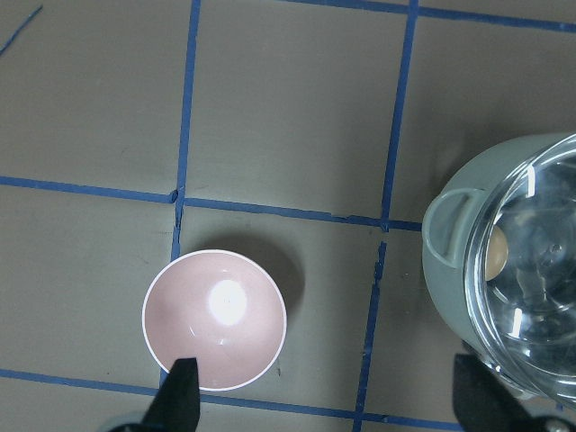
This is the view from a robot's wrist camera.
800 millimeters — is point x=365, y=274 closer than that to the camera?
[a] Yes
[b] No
a
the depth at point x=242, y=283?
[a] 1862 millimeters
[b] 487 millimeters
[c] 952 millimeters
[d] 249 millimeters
b
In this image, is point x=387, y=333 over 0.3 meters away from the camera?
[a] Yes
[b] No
a
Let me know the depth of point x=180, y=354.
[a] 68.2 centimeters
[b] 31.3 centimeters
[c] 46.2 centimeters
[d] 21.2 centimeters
c
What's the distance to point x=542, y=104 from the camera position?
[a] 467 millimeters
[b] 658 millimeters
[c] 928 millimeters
a
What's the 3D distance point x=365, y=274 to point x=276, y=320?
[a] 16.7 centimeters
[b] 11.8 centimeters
b
